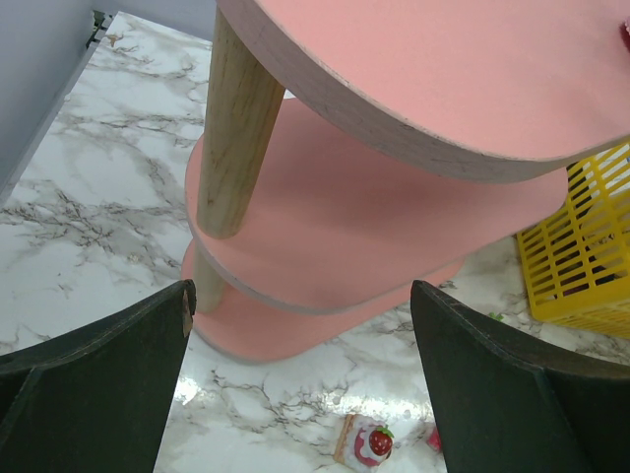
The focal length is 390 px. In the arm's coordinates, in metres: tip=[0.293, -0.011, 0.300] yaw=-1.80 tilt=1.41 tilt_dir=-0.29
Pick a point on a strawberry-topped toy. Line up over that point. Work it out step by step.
Strawberry-topped toy: pixel (372, 441)
Spot straight below the gripper: (222, 395)
Gap right in the picture ≈ 0.132 m
Gap up in the picture ≈ -0.043 m
Picture right, in the arm's axes = (cos(yaw), sin(yaw)) = (cos(-1.80), sin(-1.80)) = (-0.227, -0.974)
Picture up, in the arm's axes = (-sin(yaw), cos(yaw)) = (0.974, -0.227)
Move = gap right × picture right + gap up × picture up = 0.132 × (-0.227, -0.974) + (-0.043) × (0.974, -0.227) = (-0.072, -0.119) m
Target = tip + move = (0.293, -0.011) + (-0.072, -0.119) = (0.221, -0.130) m
Distance to move = √((-0.072)² + (-0.119)²) = 0.139 m
Lined up already (within 0.02 m)? 0.139 ≥ 0.02, so no
